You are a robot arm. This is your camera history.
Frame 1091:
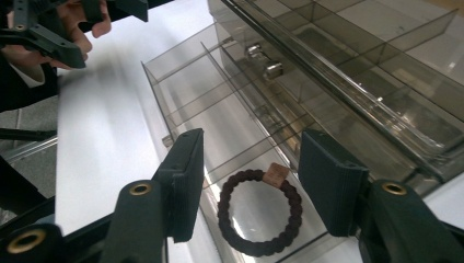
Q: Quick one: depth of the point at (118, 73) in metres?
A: around 0.332 meters
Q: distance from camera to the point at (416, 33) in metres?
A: around 0.164 meters
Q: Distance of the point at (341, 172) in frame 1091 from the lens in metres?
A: around 0.071 meters
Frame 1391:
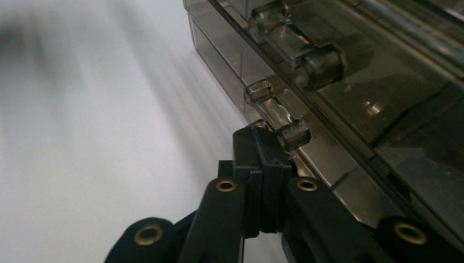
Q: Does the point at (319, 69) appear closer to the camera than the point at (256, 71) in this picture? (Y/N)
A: Y
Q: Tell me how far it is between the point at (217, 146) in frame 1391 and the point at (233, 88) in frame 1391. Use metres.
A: around 0.039 meters
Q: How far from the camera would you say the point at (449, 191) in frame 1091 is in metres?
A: around 0.180 meters
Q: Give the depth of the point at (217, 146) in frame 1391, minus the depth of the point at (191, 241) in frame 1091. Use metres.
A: -0.033 meters
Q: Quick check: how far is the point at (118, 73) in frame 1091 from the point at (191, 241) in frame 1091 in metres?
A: around 0.255 meters
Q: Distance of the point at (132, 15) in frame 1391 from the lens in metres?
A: around 0.231 meters
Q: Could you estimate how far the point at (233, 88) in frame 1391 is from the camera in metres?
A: around 0.155 meters
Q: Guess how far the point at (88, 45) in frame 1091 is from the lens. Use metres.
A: around 0.288 meters
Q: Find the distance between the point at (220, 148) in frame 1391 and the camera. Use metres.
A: around 0.152 meters
